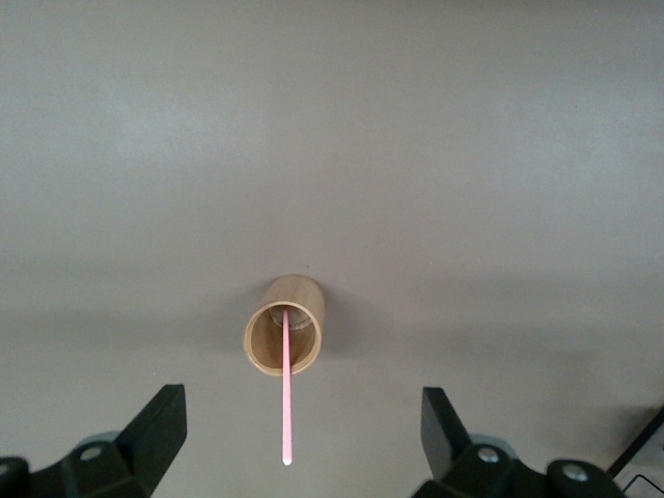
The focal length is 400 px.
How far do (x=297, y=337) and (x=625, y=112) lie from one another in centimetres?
48.8

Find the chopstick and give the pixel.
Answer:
(285, 388)

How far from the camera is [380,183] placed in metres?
0.51

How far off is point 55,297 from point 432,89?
561 mm

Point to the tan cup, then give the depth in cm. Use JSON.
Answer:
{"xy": [306, 294], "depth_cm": 45.3}

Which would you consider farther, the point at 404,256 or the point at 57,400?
the point at 57,400

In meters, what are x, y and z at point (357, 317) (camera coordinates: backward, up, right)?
(-0.535, -0.090, 0.030)

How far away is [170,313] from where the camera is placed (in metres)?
0.54

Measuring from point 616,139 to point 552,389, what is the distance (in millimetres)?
337

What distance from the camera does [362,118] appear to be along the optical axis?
493mm

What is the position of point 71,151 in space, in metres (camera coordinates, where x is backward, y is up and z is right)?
(-0.505, 0.125, -0.334)

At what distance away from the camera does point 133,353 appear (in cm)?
54.8

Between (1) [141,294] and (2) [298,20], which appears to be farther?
(1) [141,294]

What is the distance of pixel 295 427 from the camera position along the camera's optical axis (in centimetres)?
56.2

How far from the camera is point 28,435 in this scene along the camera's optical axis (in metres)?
0.57

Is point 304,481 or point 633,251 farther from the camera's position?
point 304,481

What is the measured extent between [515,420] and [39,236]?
69.0 cm

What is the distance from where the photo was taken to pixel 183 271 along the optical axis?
0.53 metres

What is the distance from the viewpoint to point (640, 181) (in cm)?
50.0
